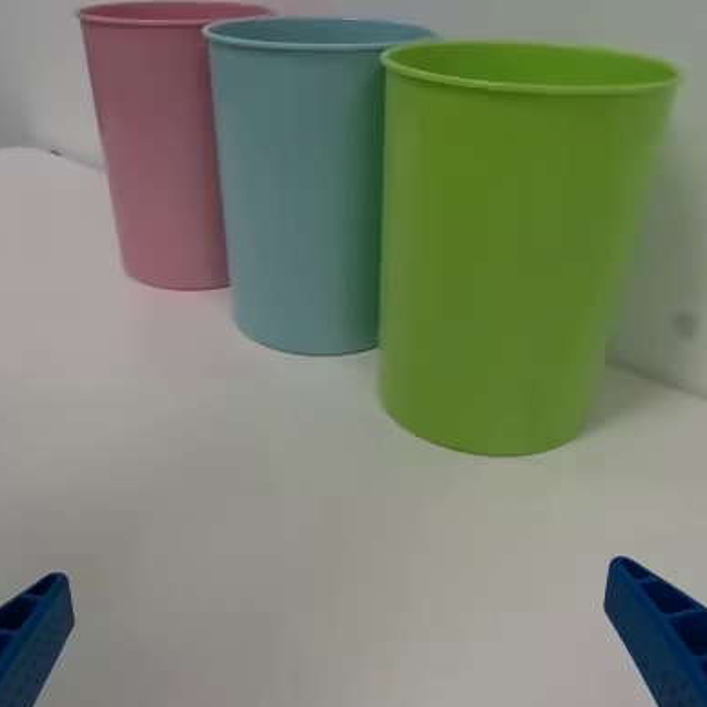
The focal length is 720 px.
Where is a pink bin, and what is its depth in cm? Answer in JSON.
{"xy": [150, 81], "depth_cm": 54.1}
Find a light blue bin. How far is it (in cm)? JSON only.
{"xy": [297, 126], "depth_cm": 45.7}
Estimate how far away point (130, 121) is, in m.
0.566
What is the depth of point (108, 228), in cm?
77.4
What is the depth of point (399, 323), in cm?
44.6
